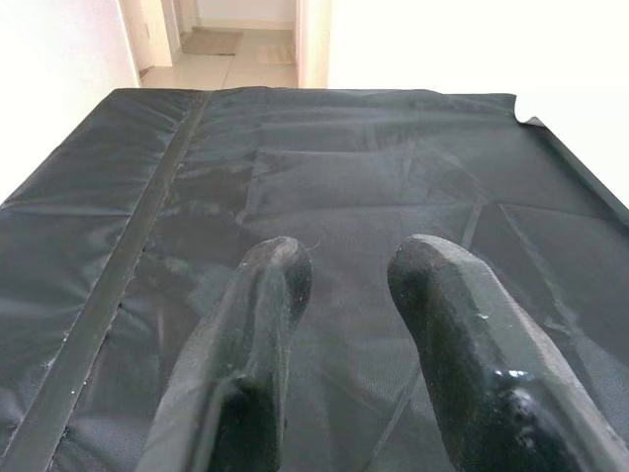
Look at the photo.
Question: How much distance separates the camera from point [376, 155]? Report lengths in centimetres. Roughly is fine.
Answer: 41 centimetres.

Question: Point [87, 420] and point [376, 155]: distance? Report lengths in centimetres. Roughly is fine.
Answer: 32 centimetres.

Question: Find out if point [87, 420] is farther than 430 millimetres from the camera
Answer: No.

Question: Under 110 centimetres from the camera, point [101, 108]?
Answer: Yes.

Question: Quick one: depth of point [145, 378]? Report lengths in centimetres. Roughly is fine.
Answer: 21 centimetres.

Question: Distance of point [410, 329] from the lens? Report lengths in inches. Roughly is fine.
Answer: 4 inches.

